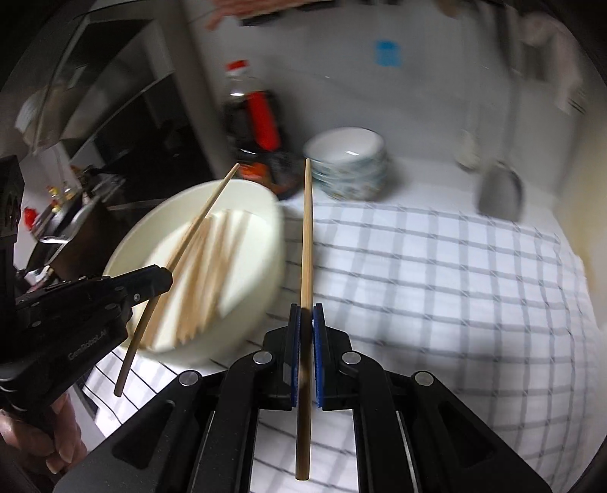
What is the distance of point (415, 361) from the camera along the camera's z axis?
0.201 metres

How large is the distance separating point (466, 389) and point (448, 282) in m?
0.133

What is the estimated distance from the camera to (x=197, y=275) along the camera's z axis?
0.984 ft

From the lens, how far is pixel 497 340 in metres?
0.185

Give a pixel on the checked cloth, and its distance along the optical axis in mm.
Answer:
(436,273), 260 mm

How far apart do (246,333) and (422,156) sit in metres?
0.400

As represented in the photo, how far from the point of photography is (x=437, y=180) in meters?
0.367

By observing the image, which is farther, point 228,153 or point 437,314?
point 228,153

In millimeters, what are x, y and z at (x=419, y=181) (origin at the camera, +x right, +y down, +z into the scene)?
(214, -144, 382)

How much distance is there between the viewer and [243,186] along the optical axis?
33.3 centimetres

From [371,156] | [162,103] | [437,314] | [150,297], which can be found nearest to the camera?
[150,297]

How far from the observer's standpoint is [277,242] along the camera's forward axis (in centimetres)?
24.2

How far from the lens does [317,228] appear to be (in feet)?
1.114

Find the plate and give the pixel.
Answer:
(265, 242)

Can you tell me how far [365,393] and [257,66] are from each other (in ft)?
1.539

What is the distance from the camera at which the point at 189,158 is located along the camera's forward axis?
41.5 cm

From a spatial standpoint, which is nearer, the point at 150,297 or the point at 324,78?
the point at 150,297

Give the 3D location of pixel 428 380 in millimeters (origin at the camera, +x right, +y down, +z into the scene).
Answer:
(42, 41, 64)

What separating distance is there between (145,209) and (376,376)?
72.9cm
